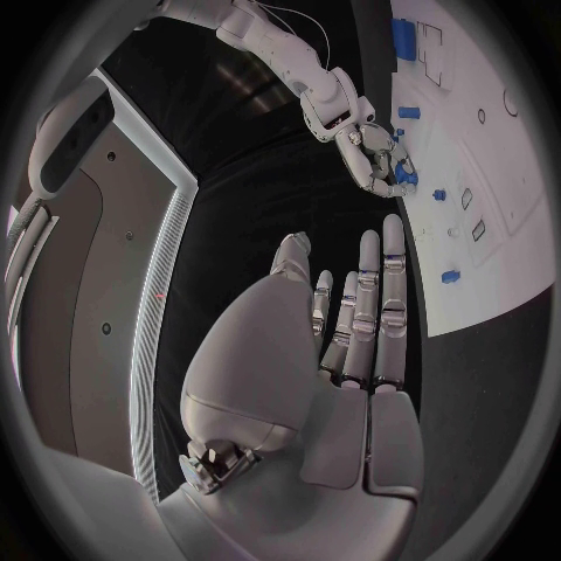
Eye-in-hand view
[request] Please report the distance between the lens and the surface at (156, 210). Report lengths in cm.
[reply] About 100.5cm.
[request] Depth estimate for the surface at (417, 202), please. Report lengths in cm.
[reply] About 21.2cm.
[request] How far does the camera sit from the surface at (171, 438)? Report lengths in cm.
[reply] About 70.9cm.
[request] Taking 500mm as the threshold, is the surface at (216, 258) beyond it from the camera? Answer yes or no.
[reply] Yes.
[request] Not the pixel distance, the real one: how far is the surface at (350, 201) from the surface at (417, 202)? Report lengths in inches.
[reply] About 20.6in.
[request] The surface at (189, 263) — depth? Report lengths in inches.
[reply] About 40.2in.
